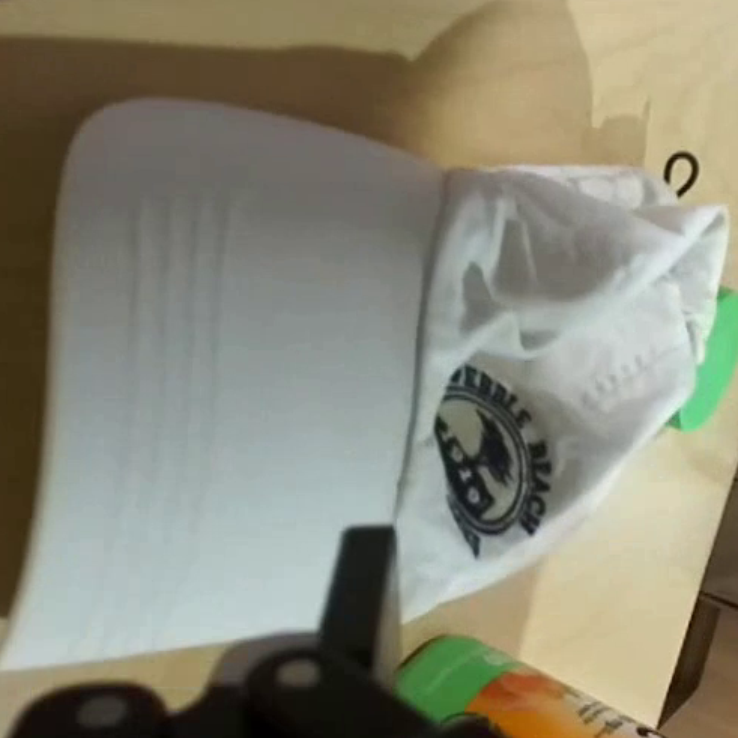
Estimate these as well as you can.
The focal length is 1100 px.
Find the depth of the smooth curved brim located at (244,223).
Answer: 197 mm
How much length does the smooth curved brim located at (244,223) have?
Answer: 107 mm
